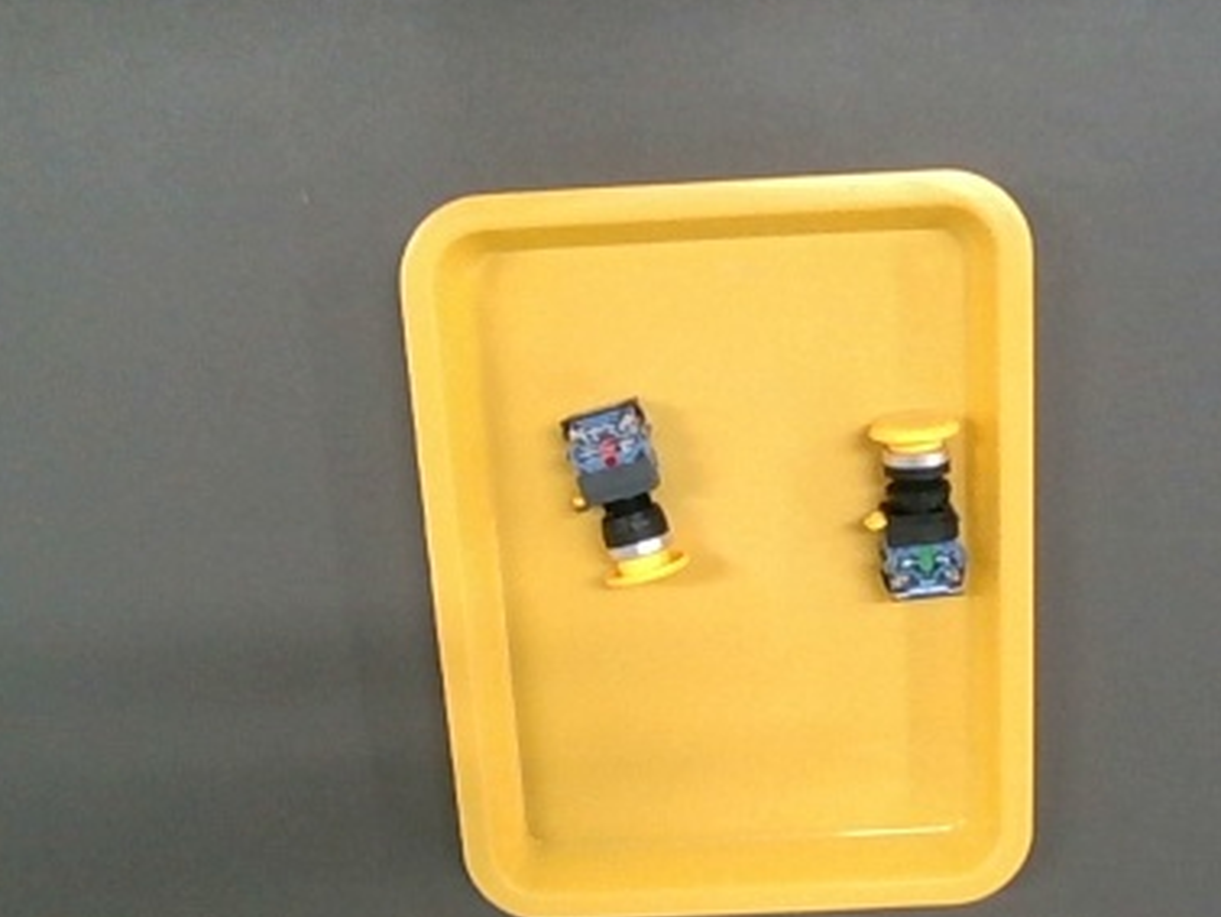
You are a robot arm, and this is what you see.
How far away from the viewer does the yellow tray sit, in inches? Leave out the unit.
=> 23.6
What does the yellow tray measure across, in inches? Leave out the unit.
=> 10.4
